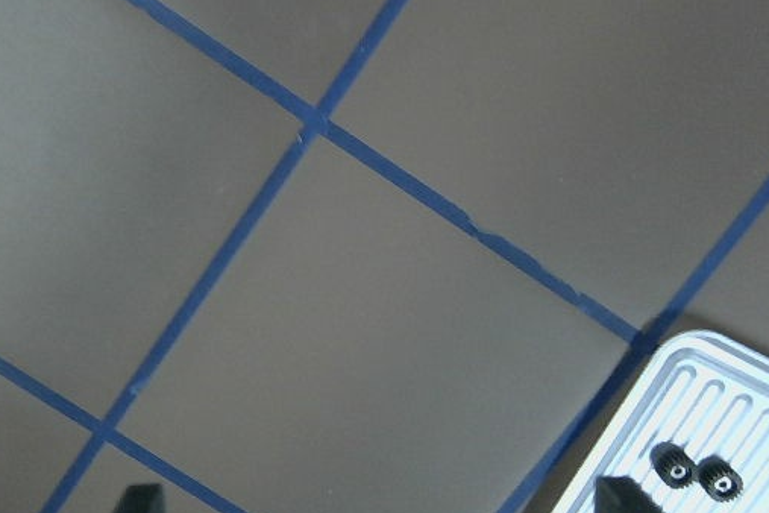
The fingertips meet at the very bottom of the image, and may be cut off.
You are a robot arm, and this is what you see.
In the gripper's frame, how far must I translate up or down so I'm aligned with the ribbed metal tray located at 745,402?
down by 2.2 in
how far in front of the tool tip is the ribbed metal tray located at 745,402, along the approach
8.9 in
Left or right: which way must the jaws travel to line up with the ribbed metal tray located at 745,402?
right
